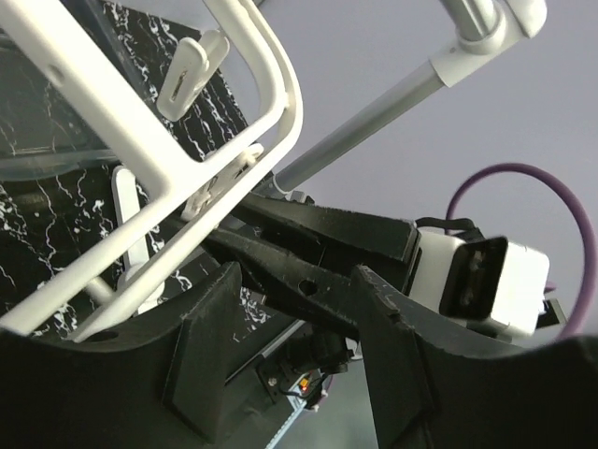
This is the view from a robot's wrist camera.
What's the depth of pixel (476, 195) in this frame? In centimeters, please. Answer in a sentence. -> Pixel (476, 195) sits 74.1 centimetres from the camera.
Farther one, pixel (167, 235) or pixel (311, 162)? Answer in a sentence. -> Ranking pixel (167, 235) and pixel (311, 162) by depth, the farther comes out as pixel (167, 235).
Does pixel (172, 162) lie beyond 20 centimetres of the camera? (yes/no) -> No
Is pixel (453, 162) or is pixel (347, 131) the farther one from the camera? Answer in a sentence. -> Of pixel (453, 162) and pixel (347, 131), the one farther from the camera is pixel (453, 162).
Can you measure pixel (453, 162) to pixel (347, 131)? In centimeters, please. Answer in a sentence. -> The distance from pixel (453, 162) to pixel (347, 131) is 54.9 centimetres.
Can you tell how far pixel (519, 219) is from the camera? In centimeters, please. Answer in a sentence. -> From the look of it, pixel (519, 219) is 70.8 centimetres from the camera.
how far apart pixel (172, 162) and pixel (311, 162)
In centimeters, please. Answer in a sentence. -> Between pixel (172, 162) and pixel (311, 162), the distance is 20.5 centimetres.
